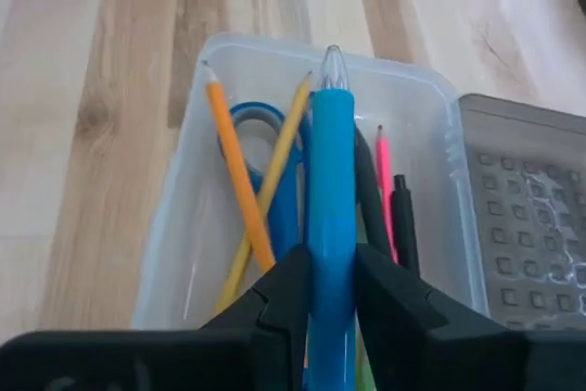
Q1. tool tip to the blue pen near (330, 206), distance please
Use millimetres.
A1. 19mm

